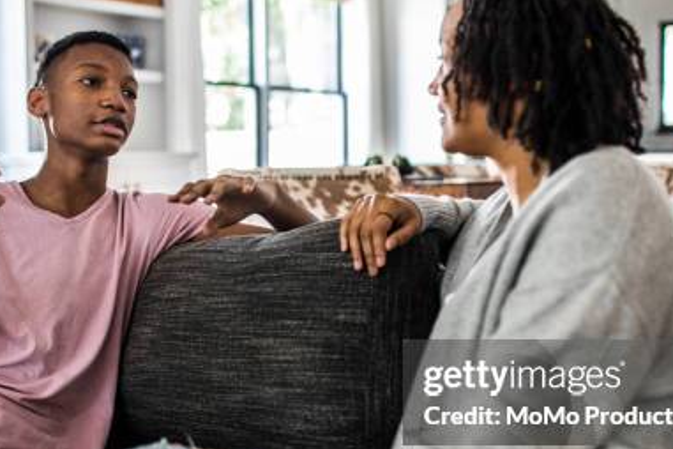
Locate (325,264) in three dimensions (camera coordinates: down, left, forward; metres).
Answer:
(0.06, 0.02, 1.64)

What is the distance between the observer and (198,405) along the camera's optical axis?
5.74 feet

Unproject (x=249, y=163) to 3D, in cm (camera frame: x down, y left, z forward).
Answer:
(-41, 59, 731)

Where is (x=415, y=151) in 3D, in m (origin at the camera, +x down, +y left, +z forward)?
(-0.57, -0.61, 8.37)

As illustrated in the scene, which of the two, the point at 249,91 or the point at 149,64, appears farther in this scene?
the point at 249,91

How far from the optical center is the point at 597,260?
109cm

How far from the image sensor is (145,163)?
551 cm

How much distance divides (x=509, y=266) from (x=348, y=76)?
283 inches

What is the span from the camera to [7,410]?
167 centimetres

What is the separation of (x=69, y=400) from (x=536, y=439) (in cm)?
90

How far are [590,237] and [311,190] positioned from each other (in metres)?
2.49

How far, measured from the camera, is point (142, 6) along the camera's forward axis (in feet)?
18.9

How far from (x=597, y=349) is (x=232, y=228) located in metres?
1.07

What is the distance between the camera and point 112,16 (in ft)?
19.4

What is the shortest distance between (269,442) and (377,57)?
6.88 m

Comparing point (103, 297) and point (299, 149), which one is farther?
point (299, 149)

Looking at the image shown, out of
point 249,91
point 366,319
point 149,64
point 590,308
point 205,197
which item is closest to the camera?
point 590,308

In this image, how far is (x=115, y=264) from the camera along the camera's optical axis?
6.05 ft

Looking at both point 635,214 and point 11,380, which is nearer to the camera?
point 635,214

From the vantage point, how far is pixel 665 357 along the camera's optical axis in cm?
116

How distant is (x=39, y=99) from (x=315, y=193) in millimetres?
1685

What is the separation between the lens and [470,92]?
134 cm

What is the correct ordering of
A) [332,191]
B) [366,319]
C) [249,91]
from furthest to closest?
[249,91] > [332,191] > [366,319]
